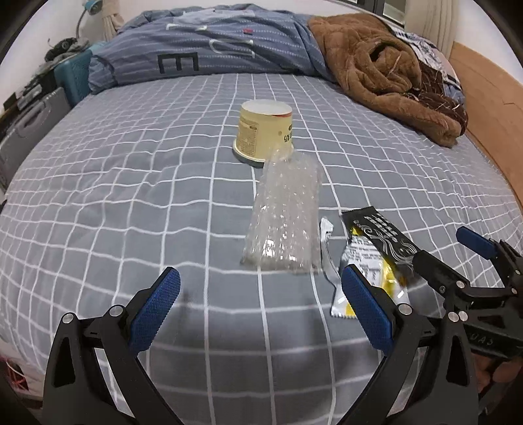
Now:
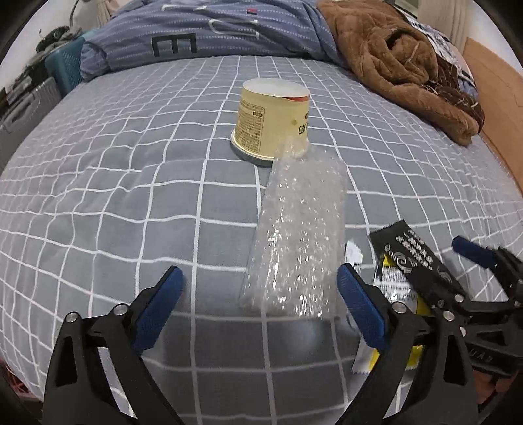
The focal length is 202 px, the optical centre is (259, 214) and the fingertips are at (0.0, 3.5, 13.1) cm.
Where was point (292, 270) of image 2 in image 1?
[278, 242]
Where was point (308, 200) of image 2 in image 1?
[291, 190]
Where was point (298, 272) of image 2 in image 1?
[283, 243]
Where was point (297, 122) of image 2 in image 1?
[282, 133]
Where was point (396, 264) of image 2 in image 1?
[363, 233]
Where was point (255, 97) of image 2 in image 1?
[251, 115]
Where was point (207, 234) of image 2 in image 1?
[217, 214]
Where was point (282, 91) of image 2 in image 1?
[272, 109]
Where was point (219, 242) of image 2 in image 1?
[226, 219]
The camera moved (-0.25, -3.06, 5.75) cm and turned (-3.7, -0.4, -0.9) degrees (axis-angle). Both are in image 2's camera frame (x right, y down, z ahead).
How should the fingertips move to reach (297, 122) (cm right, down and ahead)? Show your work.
Match in image 1: (282, 133)
Lens distortion: too large to triangulate
Depth by eye: about 16.7 cm
Right of the camera: about 3.4 cm
Down from the camera: about -8.4 cm
Offset = (right, down, depth) - fingertips = (3.4, -8.4, 16.7) - (0.0, 3.5, 13.1) = (3.4, -11.9, 3.6) cm
Between the fingers? no
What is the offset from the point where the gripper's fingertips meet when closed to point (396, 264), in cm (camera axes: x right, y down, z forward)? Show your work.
Match in image 1: (363, 233)
Lens distortion: too large to triangulate
Depth by eye: about 13.0 cm
Right of the camera: about 10.9 cm
Down from the camera: about 4.0 cm
Offset = (right, down, depth) - fingertips = (10.9, 4.0, 13.0) - (0.0, 3.5, 13.1) = (10.9, 0.5, -0.1) cm
Between the fingers? no
